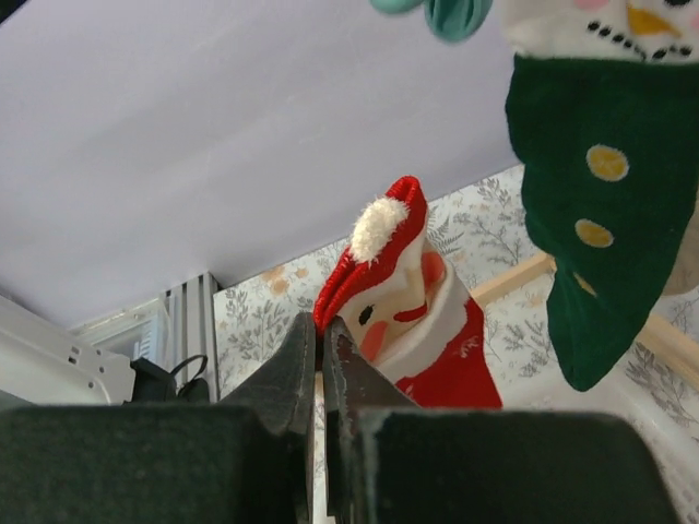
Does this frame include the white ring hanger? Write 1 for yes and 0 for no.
0
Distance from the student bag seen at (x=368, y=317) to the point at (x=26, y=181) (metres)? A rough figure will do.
I can't spot any student bag.
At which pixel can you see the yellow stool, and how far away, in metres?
This photo doesn't show any yellow stool.
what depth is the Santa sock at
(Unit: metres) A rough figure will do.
0.17 m
